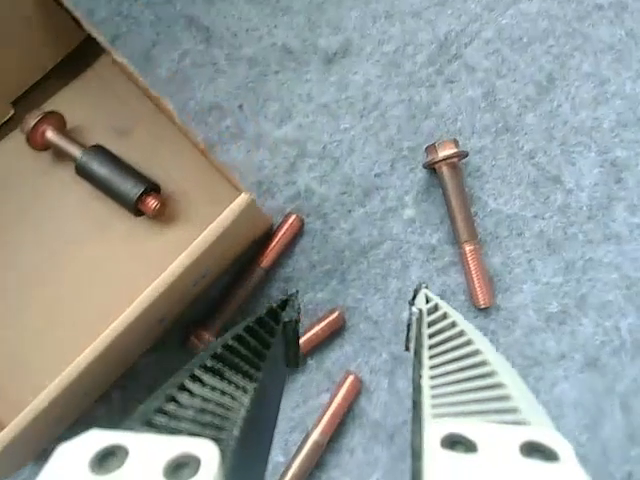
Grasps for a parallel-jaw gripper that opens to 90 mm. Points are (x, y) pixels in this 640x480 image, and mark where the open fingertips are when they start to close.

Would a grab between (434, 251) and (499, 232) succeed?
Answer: Yes

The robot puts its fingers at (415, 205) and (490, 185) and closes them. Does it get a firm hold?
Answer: Yes

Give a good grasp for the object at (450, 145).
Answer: [[424, 232], [498, 219]]

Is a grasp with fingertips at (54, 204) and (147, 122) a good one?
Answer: Yes

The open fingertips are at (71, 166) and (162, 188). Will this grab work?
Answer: No

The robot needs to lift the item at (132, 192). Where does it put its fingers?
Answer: [[75, 201], [129, 133]]

